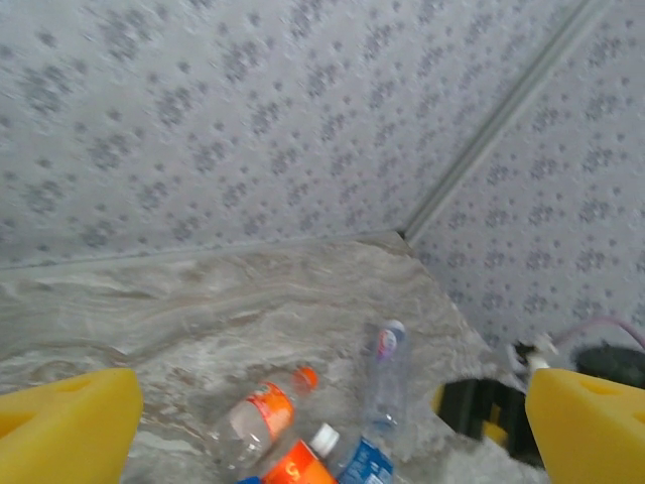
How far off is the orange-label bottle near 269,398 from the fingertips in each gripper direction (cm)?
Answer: Left 6.7 centimetres, down 26.8 centimetres and forward 24.5 centimetres
